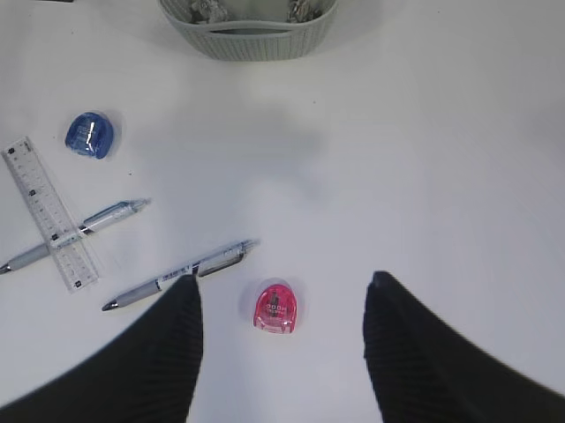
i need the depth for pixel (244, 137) 41.7 cm or so.
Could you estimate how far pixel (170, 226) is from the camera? I'd say 40.8 cm.
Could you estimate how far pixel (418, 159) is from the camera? The depth is 41.0 cm.
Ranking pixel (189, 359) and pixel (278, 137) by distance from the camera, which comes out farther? The farther one is pixel (278, 137).
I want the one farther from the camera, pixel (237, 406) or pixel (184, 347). Probably pixel (237, 406).
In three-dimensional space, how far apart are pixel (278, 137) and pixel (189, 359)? Somewhere around 32.6 cm.
